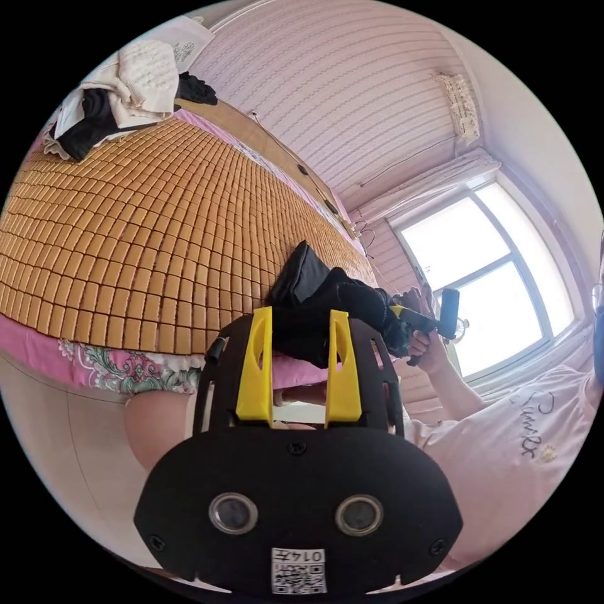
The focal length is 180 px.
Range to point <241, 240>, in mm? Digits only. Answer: 370
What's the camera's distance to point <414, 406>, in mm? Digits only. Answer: 1312
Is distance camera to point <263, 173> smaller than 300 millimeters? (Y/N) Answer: N
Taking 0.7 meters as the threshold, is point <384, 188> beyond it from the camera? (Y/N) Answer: Y
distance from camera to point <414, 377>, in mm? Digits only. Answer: 1473
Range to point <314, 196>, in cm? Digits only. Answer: 105.8
